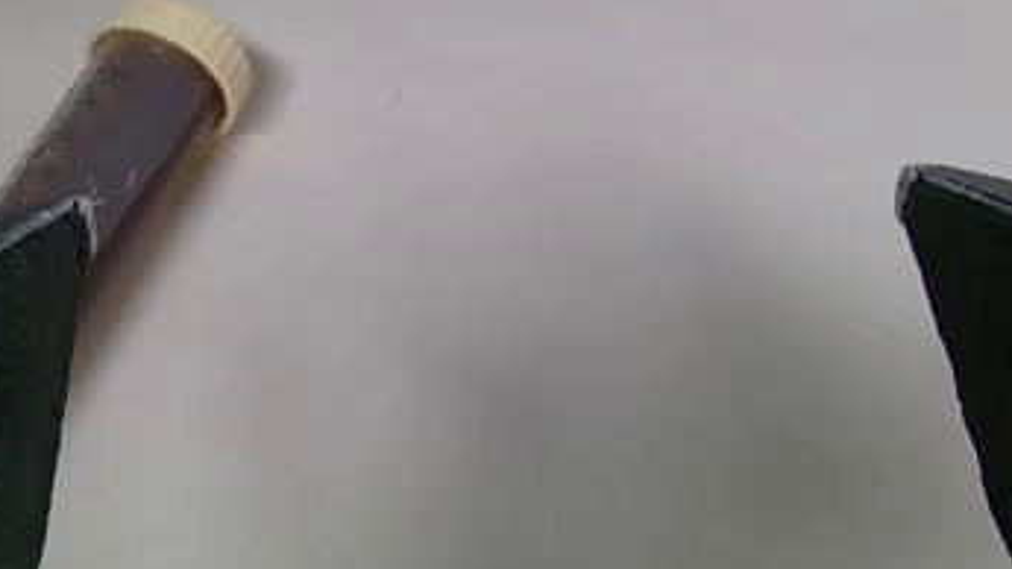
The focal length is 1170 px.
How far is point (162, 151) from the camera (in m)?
0.231
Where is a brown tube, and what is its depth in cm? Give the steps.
Position in the image: (112, 127)
Edge pixels: (69, 94), (179, 166)
Size in pixels = sqrt((179 - 69)**2 + (166 - 94)**2) = 131 px
True size ~ 2.7 cm
Distance from the camera = focal length * true size / size in pixels = 1170 * 2.7 / 131 = 24.1 cm
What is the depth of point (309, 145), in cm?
24.8
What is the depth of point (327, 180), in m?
0.240
